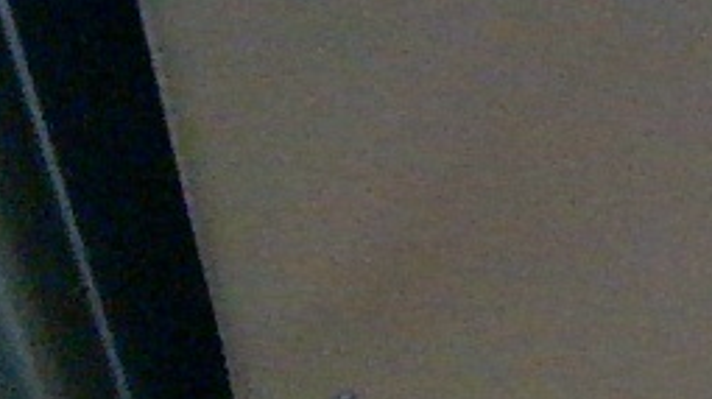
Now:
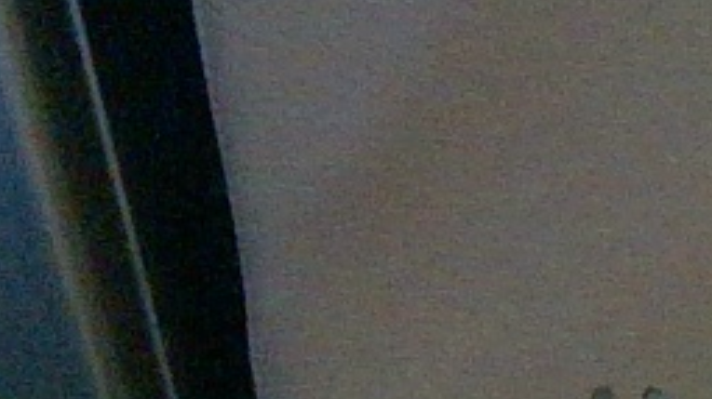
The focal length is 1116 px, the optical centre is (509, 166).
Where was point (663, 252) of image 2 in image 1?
[668, 365]
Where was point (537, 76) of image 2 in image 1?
[536, 199]
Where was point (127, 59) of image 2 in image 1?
[102, 183]
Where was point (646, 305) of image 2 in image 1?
out of view
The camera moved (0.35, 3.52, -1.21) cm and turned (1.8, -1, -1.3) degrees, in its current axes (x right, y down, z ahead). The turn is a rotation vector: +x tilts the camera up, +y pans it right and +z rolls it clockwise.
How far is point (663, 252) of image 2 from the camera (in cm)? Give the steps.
Same point in image 1: (668, 365)
Lens distortion: small
Corrected for the turn = (668, 365) rotated by (-1.8, 1, 1.3) degrees = (684, 406)
Disparity in y = 406 - 252 = 154 px
Pixels from centre = 406 - 166 = 240 px
Depth = (focal length * move down - pixels from centre * move ahead) / disparity = (1116 * 3.52 - 240 * (-1.21)) / 154 = (3928.32 - (-290.4)) / 154 = 4218.72 / 154 = 27.4 cm
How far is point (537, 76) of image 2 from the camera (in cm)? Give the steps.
Same point in image 1: (536, 199)
Lens distortion: small
Corrected for the turn = (536, 199) rotated by (-1.8, 1, 1.3) degrees = (554, 235)
Disparity in y = 235 - 76 = 159 px
Pixels from centre = 235 - 166 = 69 px
Depth = (focal length * move down - pixels from centre * move ahead) / disparity = (1116 * 3.52 - 69 * (-1.21)) / 159 = (3928.32 - (-83.49)) / 159 = 4011.81 / 159 = 25.2 cm
